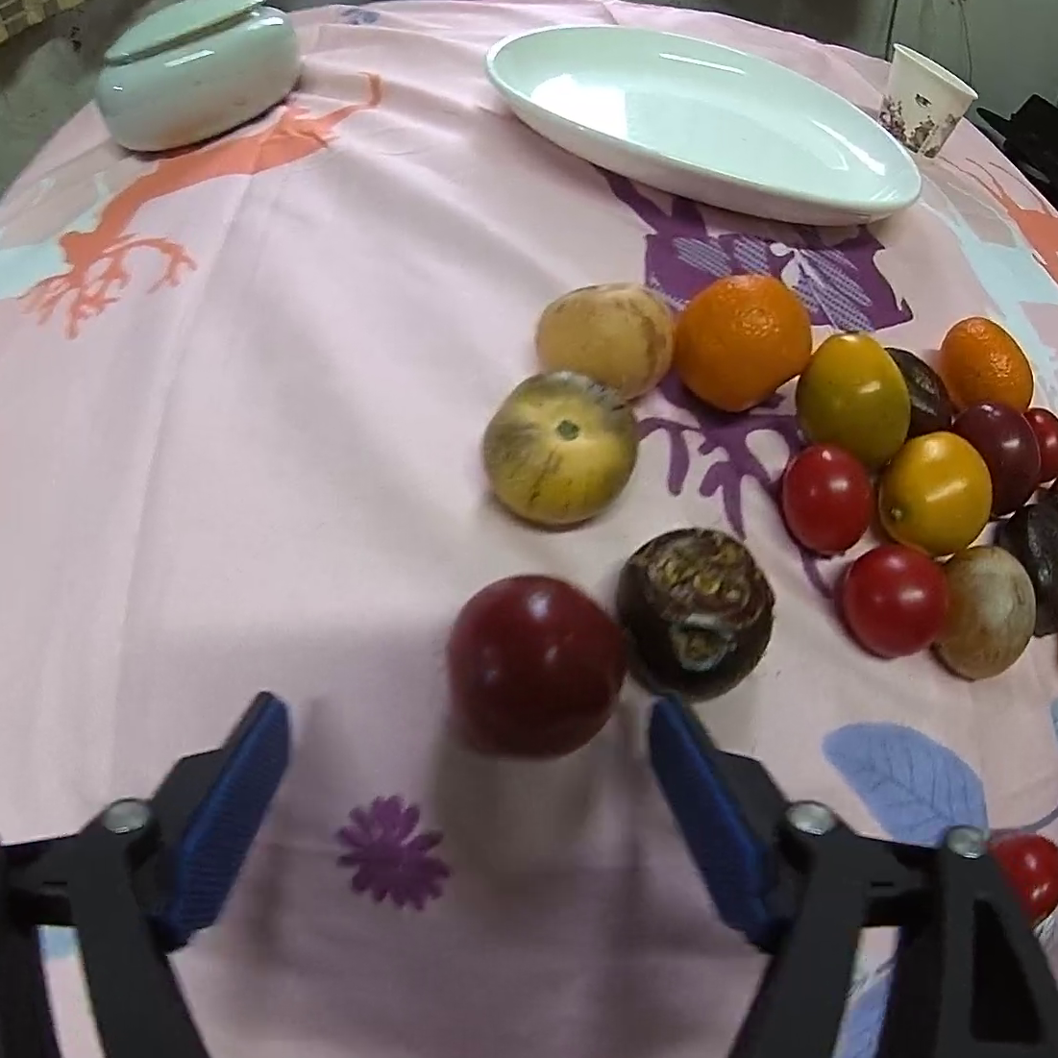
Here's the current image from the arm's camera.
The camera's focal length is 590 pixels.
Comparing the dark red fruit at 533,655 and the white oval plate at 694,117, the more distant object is the white oval plate.
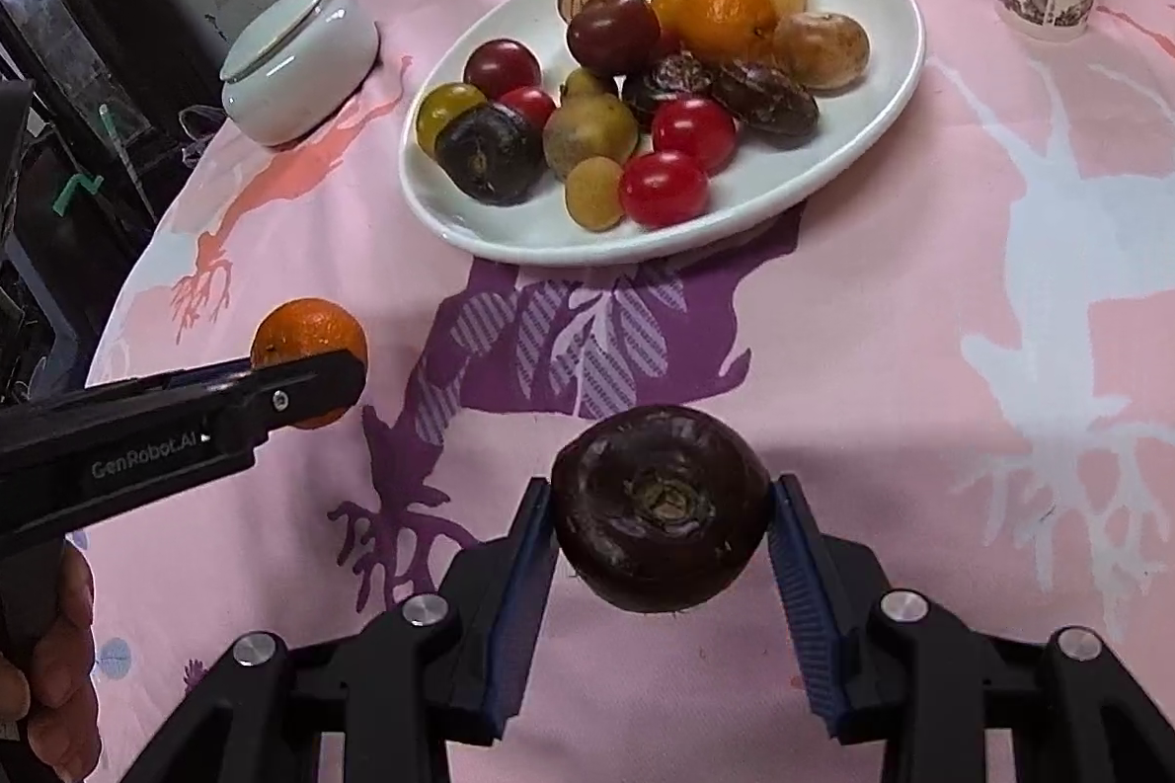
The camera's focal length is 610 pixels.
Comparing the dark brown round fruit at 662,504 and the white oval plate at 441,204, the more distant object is the white oval plate.
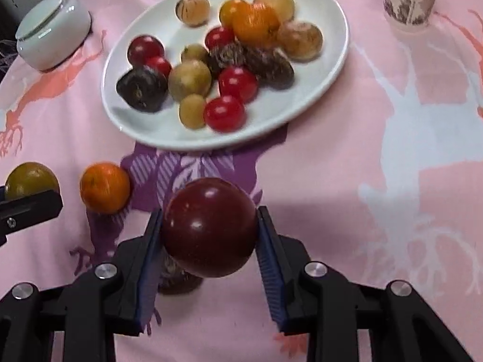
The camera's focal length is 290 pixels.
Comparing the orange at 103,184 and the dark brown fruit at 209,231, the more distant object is the orange.
